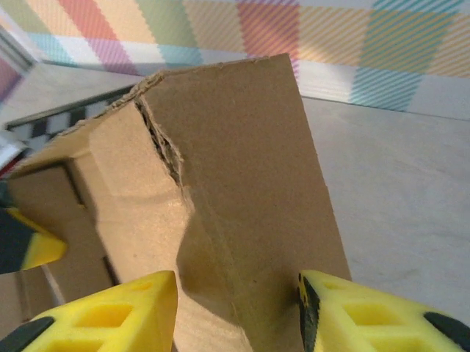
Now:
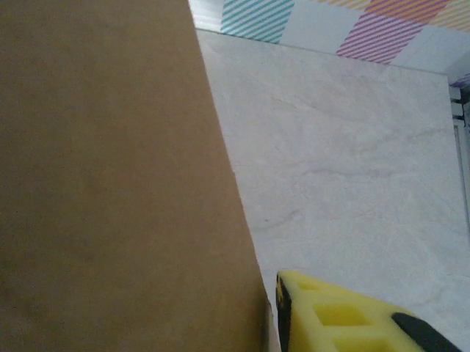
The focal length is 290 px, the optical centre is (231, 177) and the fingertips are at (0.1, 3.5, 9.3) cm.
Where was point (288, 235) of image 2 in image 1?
[402, 292]
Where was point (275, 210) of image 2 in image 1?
[390, 266]
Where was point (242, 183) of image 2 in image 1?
[358, 235]
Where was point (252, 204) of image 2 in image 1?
[366, 256]
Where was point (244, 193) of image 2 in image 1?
[358, 244]
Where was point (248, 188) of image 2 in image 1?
[363, 240]
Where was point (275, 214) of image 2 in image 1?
[389, 269]
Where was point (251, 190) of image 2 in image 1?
[366, 243]
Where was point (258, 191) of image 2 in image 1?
[373, 245]
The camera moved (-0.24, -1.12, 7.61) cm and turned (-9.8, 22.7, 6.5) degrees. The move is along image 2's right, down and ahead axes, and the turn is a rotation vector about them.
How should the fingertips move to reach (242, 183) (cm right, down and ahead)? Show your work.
In image 1: (358, 235)
Lens distortion: small
Corrected for the turn = (358, 235) rotated by (9.8, -22.7, -6.5) degrees = (237, 174)
Shift in y = 174 − 183 = -9 px, too small to triangulate
Estimated depth ≈ 36.0 cm
Right of the camera = (x − centre x) × depth ÷ focal length = (242 − 231) × 36.0 ÷ 290 = 1.4 cm
Down from the camera = (y − centre y) × depth ÷ focal length = (183 − 177) × 36.0 ÷ 290 = 0.7 cm
Offset = (right, down, depth) − fingertips = (1.4, 0.7, 36.0) − (0.1, 3.5, 9.3) = (1.3, -2.8, 26.7) cm
Between the fingers? no
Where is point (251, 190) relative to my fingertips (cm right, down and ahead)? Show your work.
In image 1: (366, 243)
Lens distortion: small, but there's too little parallax to triangulate reliably
Estimated depth ≈ 36.0 cm
Right of the camera = (x − centre x) × depth ÷ focal length = (251 − 231) × 36.0 ÷ 290 = 2.5 cm
Down from the camera = (y − centre y) × depth ÷ focal length = (190 − 177) × 36.0 ÷ 290 = 1.6 cm
Offset = (right, down, depth) − fingertips = (2.5, 1.6, 36.0) − (0.1, 3.5, 9.3) = (2.4, -1.9, 26.7) cm
Between the fingers? no
